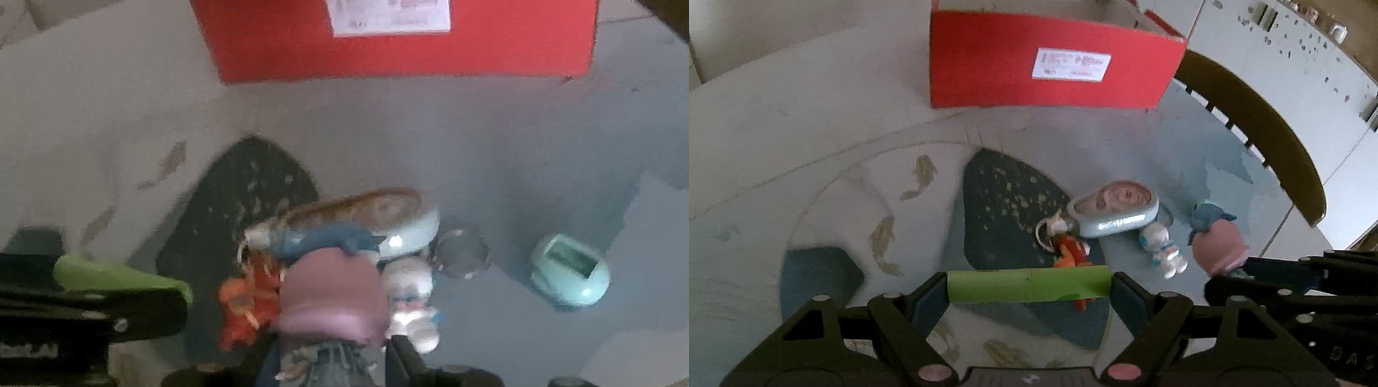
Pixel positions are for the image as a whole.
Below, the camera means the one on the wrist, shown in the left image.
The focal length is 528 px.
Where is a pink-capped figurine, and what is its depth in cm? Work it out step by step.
Pixel: (334, 328)
Edges: (280, 289), (388, 300)
Apparent span = sqrt((388 - 280)^2 + (300 - 289)^2) = 109 px
Physical span ≈ 3.3 cm
Distance from the camera = focal length * physical span / apparent span = 528 * 3.3 / 109 = 16.0 cm
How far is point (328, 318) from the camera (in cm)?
14.8
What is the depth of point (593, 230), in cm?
24.4
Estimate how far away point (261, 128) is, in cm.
34.7
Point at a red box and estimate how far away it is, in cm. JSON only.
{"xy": [396, 17], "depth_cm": 31.7}
